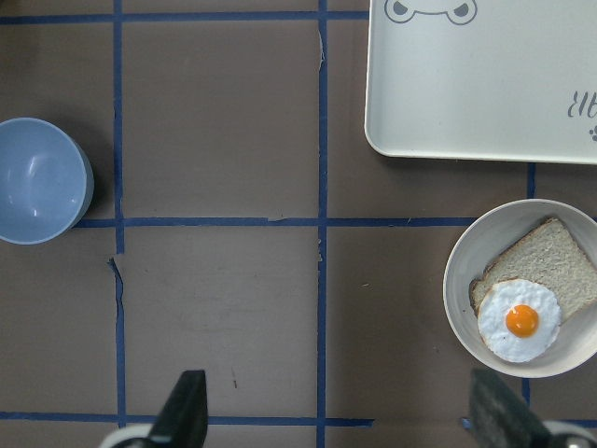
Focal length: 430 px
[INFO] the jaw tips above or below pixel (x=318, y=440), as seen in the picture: above
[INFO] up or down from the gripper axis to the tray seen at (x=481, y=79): up
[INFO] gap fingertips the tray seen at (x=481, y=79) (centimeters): 44.7
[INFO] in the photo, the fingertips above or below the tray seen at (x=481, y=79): below
